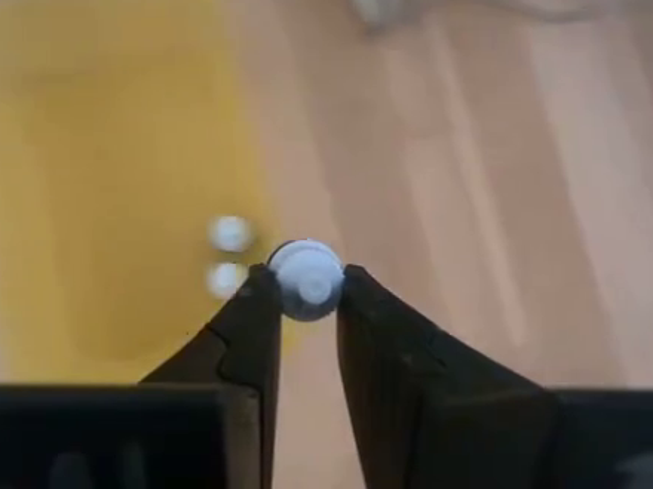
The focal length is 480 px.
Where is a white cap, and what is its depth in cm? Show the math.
Location: (306, 276)
Edge pixels: (297, 241), (322, 318)
Size in pixels = √((322 - 297)² + (318 - 241)²) = 81 px
True size ≈ 1.7 cm
Distance = focal length · true size / size in pixels = 480 · 1.7 / 81 = 10.1 cm
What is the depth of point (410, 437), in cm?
6.1
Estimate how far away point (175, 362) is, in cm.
6.7
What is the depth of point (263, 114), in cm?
28.2
